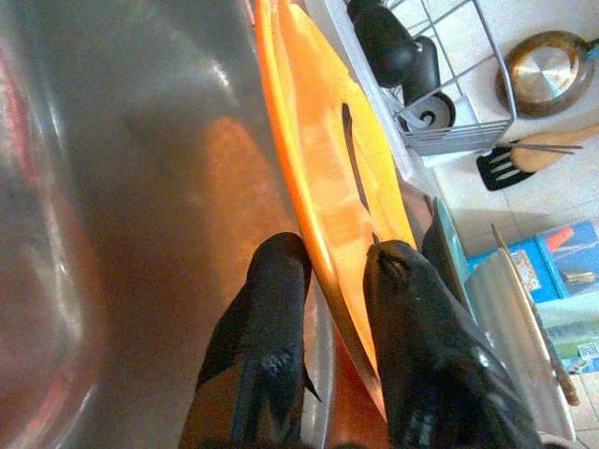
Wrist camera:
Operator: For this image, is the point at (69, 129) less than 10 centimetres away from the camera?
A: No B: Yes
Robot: A
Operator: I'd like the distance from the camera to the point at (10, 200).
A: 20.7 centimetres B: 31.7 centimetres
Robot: A
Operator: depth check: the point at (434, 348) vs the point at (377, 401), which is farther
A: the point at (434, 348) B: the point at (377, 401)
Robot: B
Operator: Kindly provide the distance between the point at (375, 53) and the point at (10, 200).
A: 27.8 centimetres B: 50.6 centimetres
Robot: A
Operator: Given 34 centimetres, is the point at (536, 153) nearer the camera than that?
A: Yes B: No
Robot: B
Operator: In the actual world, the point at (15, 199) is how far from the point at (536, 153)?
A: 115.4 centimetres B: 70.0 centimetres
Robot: B
